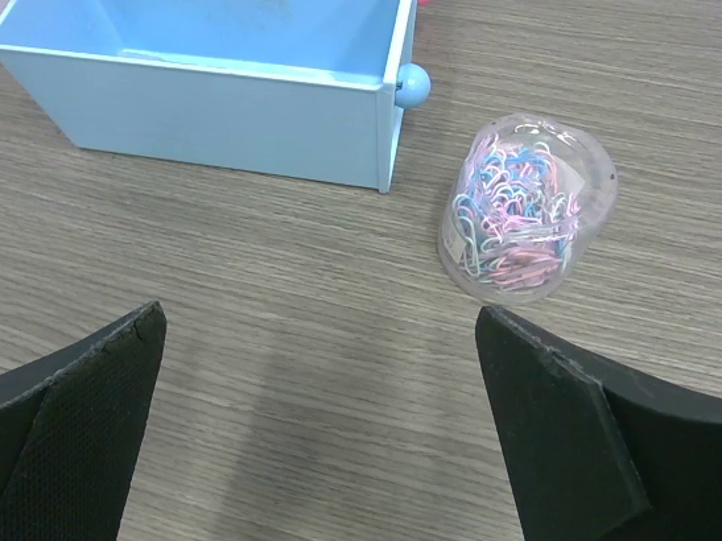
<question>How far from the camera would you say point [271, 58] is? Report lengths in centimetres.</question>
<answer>~28.0 cm.</answer>
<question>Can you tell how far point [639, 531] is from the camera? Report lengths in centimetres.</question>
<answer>~8.0 cm.</answer>
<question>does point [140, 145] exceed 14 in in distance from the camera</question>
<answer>No.</answer>
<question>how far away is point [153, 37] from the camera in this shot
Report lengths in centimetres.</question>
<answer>~27.7 cm.</answer>
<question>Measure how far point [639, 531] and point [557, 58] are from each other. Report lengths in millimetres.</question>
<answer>~270 mm.</answer>
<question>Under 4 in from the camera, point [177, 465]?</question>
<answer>No.</answer>
